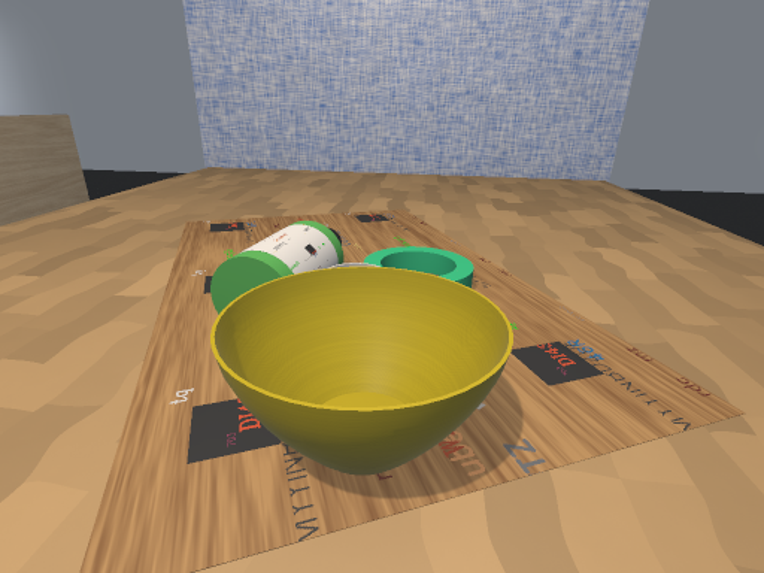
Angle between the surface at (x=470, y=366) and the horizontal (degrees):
61 deg
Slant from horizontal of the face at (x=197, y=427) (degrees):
0 deg
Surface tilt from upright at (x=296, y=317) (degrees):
25 deg
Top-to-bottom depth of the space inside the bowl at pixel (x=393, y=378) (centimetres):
6.8 cm
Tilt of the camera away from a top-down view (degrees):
67 deg
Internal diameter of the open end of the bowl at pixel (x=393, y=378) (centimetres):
13.8 cm
